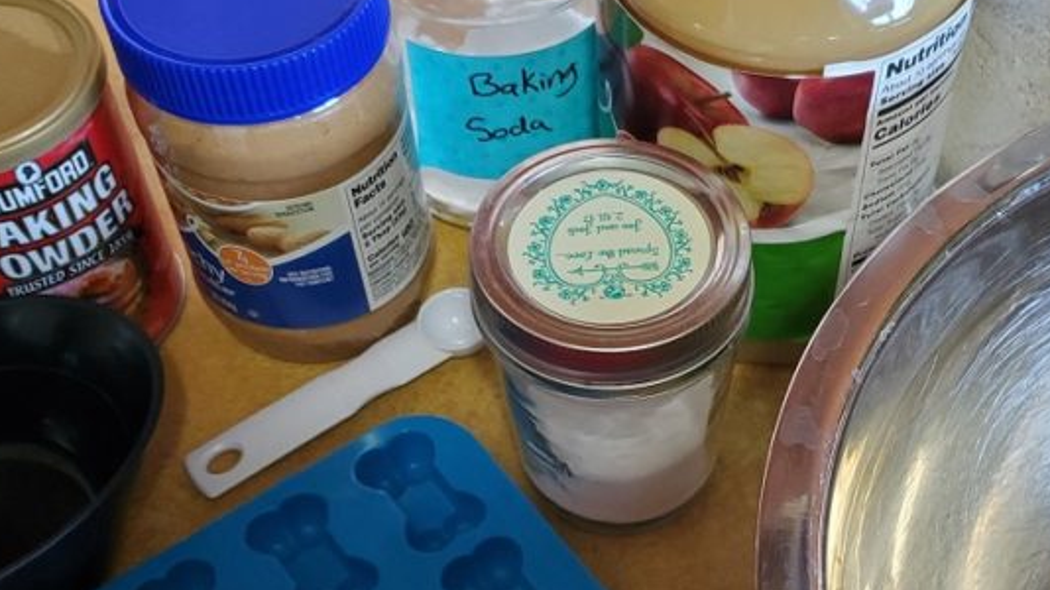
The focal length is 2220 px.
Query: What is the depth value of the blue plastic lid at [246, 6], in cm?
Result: Approx. 54.7 cm.
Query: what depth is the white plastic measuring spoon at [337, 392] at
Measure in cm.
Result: Approx. 62.5 cm.
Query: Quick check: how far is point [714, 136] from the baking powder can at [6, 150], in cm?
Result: Approx. 17.7 cm.
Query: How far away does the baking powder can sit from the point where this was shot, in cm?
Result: Approx. 55.2 cm.
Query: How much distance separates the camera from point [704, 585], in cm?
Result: Approx. 60.6 cm.
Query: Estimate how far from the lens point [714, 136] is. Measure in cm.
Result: Approx. 56.6 cm.
